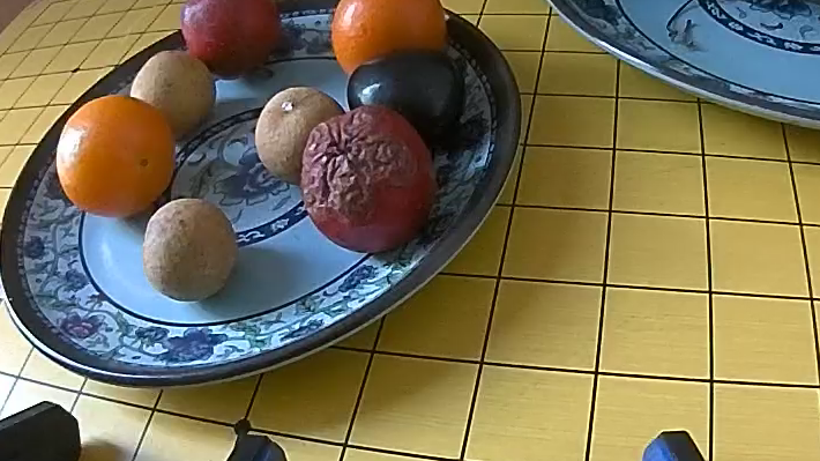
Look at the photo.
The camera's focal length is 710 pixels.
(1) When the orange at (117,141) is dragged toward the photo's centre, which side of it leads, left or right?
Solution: Right.
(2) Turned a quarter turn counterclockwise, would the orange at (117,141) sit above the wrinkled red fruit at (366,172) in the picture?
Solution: No.
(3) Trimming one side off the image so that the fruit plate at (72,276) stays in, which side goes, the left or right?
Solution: Right.
